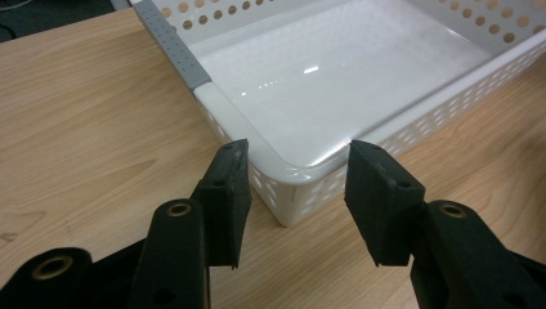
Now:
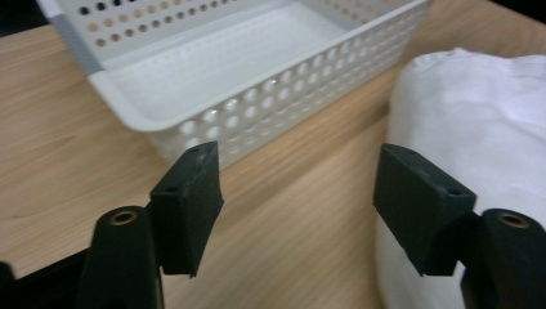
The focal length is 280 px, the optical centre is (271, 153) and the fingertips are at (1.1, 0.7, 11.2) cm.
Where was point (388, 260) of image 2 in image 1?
out of view
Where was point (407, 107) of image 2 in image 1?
out of view
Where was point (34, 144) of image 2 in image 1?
[109, 168]
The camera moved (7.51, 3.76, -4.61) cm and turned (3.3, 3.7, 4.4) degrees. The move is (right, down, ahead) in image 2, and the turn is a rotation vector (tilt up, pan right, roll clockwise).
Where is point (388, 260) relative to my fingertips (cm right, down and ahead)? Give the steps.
Match in image 1: out of view, so can't triangulate
Depth ≈ 15.7 cm
Right of the camera = (x − centre x) × depth ÷ focal length = (388 − 271) × 15.7 ÷ 280 = 6.6 cm
Down from the camera = (y − centre y) × depth ÷ focal length = (260 − 153) × 15.7 ÷ 280 = 6.0 cm
Offset = (right, down, depth) − fingertips = (6.6, 6.0, 15.7) − (1.1, 0.7, 11.2) = (5.5, 5.3, 4.5) cm
Between the fingers? no
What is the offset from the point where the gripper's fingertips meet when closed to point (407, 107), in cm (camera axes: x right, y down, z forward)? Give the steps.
Match in image 1: out of view, so can't triangulate
Depth ≈ 19.9 cm
Right of the camera = (x − centre x) × depth ÷ focal length = (407 − 271) × 19.9 ÷ 280 = 9.7 cm
Down from the camera = (y − centre y) × depth ÷ focal length = (107 − 153) × 19.9 ÷ 280 = -3.3 cm
Offset = (right, down, depth) − fingertips = (9.7, -3.3, 19.9) − (1.1, 0.7, 11.2) = (8.6, -4.0, 8.7) cm
Between the fingers? no
